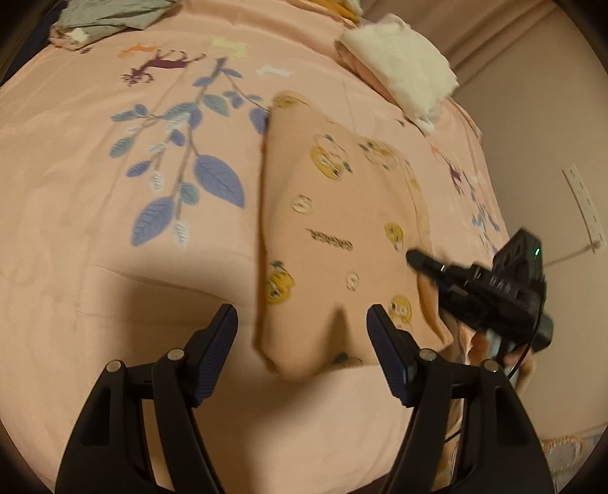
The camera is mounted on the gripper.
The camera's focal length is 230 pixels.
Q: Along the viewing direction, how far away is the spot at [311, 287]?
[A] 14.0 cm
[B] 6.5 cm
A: [A]
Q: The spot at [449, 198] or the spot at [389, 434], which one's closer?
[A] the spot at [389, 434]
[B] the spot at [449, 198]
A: [A]
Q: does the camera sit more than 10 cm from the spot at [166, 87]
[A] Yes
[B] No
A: [A]
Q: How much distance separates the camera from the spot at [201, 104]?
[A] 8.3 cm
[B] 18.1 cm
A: [B]
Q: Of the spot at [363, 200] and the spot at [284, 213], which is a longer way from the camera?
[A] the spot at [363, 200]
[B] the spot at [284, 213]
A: [A]
